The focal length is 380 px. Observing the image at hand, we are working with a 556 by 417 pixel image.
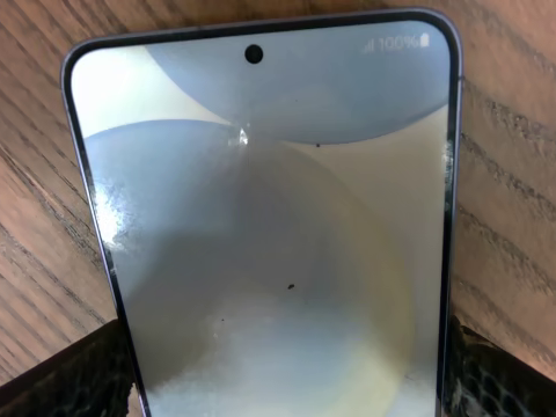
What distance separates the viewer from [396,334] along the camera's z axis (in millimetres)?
82

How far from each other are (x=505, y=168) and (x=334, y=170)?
0.043 meters

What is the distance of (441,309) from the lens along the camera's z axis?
80mm

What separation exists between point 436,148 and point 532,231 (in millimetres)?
39

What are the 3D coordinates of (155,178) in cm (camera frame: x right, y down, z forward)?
(-2.4, -0.6, 7.6)

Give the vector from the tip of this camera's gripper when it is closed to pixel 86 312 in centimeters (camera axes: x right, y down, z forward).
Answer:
(-5.2, -0.7, 0.3)

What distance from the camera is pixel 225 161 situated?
7.3cm

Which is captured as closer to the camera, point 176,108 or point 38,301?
point 176,108

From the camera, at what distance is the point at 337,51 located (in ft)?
0.218

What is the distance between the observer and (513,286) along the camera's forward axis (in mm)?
92

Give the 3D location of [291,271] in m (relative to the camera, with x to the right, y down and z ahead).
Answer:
(0.003, 0.013, 0.079)

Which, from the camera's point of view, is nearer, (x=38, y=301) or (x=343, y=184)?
(x=343, y=184)

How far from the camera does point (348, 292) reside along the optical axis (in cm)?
7.9

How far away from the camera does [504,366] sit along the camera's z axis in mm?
69

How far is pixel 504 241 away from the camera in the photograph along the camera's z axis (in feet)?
0.290

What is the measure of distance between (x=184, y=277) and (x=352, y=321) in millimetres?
38

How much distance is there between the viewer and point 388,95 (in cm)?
6.8

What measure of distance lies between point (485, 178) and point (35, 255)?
0.109 m

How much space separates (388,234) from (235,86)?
0.135 ft

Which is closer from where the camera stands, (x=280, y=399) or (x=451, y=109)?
(x=451, y=109)

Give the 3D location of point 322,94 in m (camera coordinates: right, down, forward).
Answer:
(0.008, -0.021, 0.068)

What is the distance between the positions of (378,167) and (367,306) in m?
0.030

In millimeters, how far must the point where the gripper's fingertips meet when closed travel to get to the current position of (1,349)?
77

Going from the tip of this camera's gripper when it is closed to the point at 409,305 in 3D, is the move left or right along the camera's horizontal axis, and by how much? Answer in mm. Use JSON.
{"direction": "right", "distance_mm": 25}
